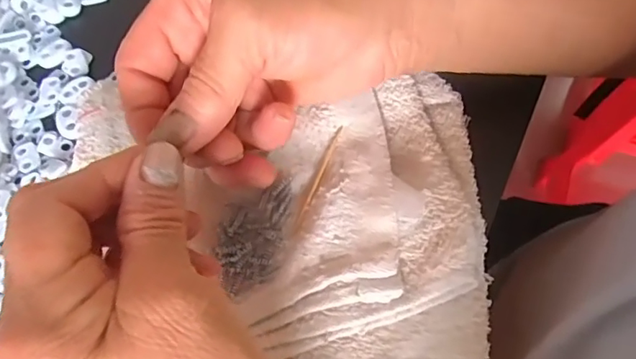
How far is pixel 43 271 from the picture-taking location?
0.158m

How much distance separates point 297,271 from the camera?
247 mm

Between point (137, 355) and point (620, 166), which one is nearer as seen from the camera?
point (137, 355)

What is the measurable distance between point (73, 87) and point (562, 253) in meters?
0.296

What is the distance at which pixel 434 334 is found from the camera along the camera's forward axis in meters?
0.246

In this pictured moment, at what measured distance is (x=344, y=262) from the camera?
0.810ft

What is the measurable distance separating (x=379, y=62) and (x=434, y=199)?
0.075 meters

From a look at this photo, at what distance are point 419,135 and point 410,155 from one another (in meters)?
0.013

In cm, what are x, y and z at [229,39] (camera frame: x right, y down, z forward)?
(-3.2, -5.1, 19.6)

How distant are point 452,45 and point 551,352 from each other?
0.461 ft

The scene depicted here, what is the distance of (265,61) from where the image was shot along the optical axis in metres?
0.203

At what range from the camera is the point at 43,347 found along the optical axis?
0.479 feet

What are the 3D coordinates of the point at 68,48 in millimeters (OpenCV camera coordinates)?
(-156, -82, 335)

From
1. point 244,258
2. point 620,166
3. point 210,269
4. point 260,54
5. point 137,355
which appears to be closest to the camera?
point 137,355

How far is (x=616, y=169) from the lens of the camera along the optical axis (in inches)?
40.31

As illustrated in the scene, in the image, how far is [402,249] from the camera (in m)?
0.254

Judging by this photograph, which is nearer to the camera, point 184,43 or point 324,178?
point 184,43

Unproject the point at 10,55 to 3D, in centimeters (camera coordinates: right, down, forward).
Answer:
(-19.2, -7.8, 33.3)

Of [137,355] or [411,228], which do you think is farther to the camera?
[411,228]

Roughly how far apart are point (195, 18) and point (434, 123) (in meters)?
0.141

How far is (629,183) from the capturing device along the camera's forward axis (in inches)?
40.68

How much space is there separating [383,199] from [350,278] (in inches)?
1.64

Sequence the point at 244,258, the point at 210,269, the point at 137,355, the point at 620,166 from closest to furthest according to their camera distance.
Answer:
the point at 137,355, the point at 210,269, the point at 244,258, the point at 620,166
